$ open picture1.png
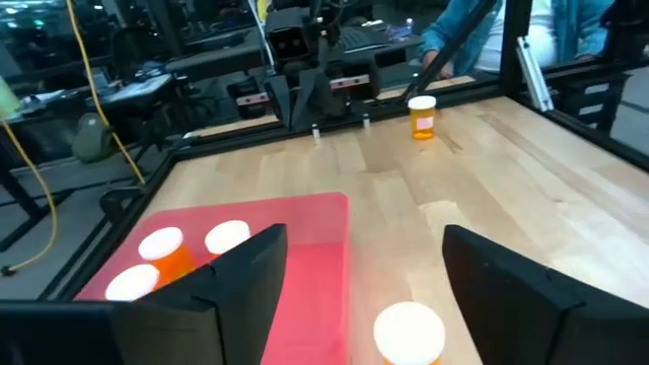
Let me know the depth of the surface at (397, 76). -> 40.1 inches.
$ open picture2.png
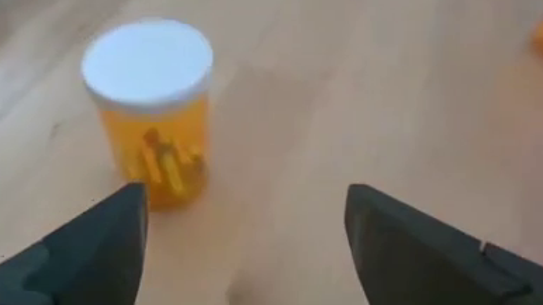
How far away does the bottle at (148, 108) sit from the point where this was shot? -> 5.5 inches.
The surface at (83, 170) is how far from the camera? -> 7.4 inches.
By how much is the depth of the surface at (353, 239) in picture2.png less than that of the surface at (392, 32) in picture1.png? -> 37.3 inches.
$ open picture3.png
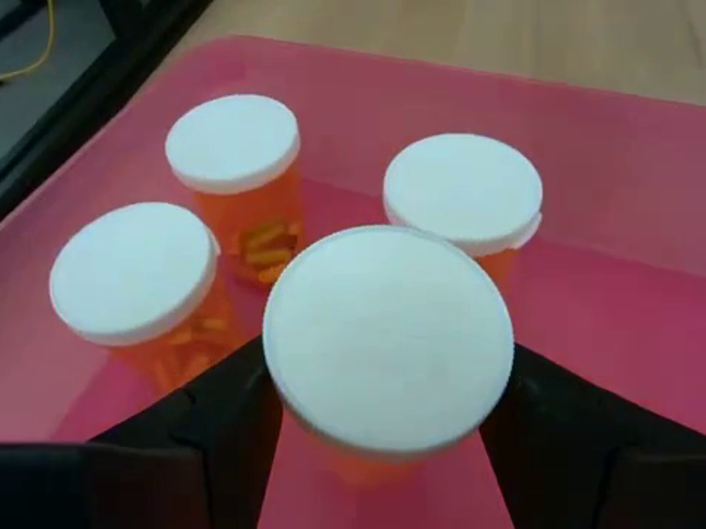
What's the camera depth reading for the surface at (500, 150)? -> 5.9 inches.
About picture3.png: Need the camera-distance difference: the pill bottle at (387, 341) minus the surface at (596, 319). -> -3.6 inches.
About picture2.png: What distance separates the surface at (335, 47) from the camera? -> 10.4 inches.
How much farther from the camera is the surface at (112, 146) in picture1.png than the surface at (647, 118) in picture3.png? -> 95.5 inches.
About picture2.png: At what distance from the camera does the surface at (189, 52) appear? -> 5.9 inches.
